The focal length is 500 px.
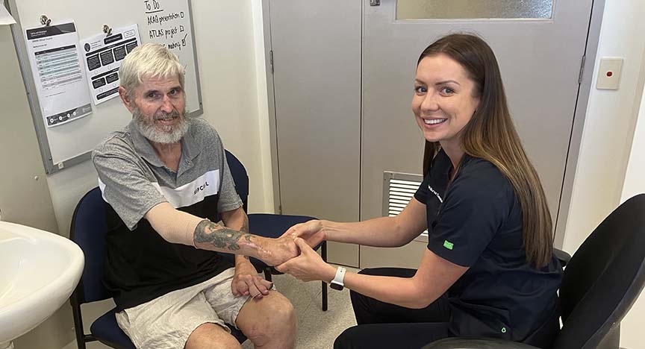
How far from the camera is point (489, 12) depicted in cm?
215

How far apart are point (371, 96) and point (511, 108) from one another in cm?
64

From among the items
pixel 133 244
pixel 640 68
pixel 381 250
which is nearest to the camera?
pixel 133 244

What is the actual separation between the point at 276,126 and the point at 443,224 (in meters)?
1.59

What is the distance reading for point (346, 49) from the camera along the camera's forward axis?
240 centimetres

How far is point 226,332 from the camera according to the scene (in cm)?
153

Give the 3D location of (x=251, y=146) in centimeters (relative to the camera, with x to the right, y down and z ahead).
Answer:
(-39, -15, 273)

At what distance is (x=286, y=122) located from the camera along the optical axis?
2.66 m

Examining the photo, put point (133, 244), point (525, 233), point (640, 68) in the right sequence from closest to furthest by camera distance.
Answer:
1. point (525, 233)
2. point (133, 244)
3. point (640, 68)

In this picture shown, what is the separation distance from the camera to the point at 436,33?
2.22m

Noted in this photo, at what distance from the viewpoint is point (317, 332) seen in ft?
7.50

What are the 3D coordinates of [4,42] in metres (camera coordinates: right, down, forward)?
(-0.90, -0.37, 1.43)

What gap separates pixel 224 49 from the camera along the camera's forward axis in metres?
2.43

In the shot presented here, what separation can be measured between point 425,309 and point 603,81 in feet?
4.15

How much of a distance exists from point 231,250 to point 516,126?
1438mm

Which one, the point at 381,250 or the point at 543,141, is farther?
the point at 381,250

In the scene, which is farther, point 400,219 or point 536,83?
point 536,83

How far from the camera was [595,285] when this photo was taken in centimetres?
117

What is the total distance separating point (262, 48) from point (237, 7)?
0.24 metres

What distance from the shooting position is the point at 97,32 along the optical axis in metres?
1.72

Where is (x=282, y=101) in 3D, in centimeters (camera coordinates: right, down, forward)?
(-21, -38, 263)

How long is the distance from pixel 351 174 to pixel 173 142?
118 centimetres

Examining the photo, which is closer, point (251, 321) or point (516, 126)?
point (251, 321)
